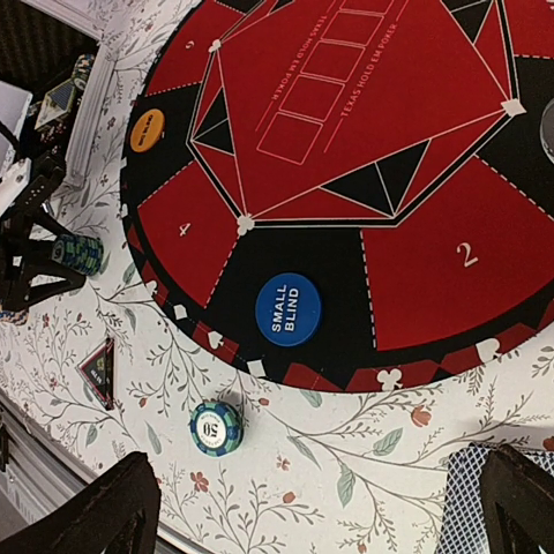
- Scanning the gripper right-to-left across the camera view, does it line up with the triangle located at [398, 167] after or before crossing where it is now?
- Before
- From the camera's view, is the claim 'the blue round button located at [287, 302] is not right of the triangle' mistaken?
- No
